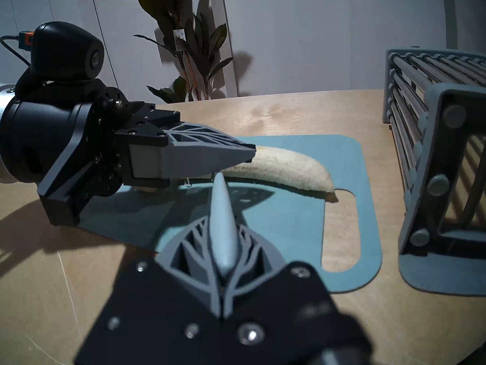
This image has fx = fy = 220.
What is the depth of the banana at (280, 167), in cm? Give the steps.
Real size ≈ 2.8 cm
Edge pixels: (278, 184), (284, 149)
Size in the image = sqrt((284 - 278)^2 + (184 - 149)^2) = 36 px
Depth = focal length * real size / size in the image = 220 * 2.8 / 36 = 17.1 cm
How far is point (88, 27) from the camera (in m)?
1.860
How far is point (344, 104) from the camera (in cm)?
34.5
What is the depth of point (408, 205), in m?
0.116
